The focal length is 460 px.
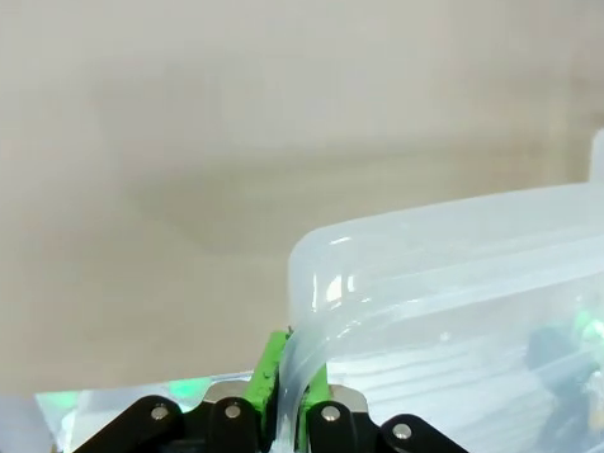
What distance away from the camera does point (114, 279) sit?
13.79 inches

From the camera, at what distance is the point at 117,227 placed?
33.8cm

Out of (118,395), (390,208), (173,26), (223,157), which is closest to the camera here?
(173,26)

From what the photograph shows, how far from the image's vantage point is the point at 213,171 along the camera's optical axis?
34.2cm

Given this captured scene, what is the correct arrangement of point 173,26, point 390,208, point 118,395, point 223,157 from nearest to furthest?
point 173,26 < point 223,157 < point 390,208 < point 118,395

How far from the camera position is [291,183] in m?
0.358

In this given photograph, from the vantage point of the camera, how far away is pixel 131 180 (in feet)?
1.084

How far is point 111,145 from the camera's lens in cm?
31.9

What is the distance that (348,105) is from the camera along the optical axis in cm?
34.9

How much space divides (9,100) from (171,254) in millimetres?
179

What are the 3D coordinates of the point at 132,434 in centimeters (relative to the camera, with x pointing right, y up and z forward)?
(-3.8, -4.7, 9.2)

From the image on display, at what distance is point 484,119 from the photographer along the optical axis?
377mm

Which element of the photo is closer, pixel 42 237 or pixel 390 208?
pixel 42 237

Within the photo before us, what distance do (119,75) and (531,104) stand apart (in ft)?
1.159

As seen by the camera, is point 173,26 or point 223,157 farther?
point 223,157

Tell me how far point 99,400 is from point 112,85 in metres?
0.369

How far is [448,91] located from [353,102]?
0.085 meters

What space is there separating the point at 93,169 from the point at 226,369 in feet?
0.690

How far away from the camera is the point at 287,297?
0.387 m

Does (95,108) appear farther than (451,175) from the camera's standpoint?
No

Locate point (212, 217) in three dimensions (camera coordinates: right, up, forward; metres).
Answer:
(-0.069, 0.007, 0.353)

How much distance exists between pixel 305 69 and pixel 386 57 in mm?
67

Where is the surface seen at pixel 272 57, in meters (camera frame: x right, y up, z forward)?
(-0.021, 0.125, 0.326)
